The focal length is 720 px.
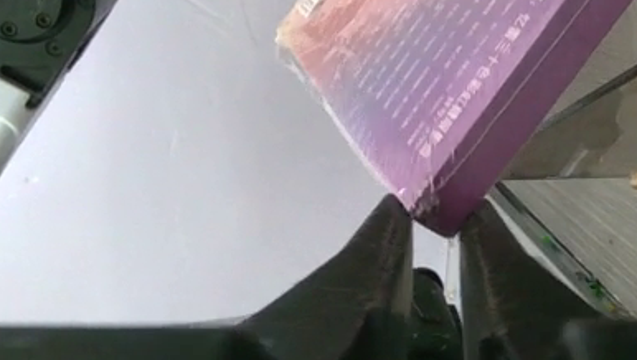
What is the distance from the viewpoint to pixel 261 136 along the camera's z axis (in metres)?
0.71

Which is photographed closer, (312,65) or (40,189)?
(312,65)

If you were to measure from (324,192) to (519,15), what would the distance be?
2.003 ft

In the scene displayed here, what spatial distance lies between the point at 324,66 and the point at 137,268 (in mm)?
575

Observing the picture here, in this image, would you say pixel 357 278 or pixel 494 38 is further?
pixel 494 38

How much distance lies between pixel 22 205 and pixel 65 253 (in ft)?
0.19

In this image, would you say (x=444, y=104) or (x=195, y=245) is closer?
(x=444, y=104)

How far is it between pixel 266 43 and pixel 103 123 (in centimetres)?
16.2

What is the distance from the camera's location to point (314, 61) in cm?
20.8

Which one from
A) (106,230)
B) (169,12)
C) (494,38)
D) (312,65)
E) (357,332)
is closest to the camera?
(357,332)

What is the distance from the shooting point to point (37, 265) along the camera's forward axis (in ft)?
2.37

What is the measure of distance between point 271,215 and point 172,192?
0.10m

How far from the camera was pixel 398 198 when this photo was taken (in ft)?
0.43

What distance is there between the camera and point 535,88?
0.386ft

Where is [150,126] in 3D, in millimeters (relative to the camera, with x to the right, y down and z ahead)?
(-150, -51, 692)

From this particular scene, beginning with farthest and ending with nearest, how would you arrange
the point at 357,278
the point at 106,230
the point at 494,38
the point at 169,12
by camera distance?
the point at 106,230, the point at 169,12, the point at 494,38, the point at 357,278

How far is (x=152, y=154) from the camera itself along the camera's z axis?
701 mm

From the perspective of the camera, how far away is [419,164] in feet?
0.42

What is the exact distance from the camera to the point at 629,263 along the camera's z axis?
1.257 ft

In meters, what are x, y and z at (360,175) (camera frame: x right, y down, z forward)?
(0.045, -0.005, 0.731)

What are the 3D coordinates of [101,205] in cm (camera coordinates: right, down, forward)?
(-19.7, 2.2, 71.2)

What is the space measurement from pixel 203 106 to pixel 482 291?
24.34 inches

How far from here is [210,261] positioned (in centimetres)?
74.3
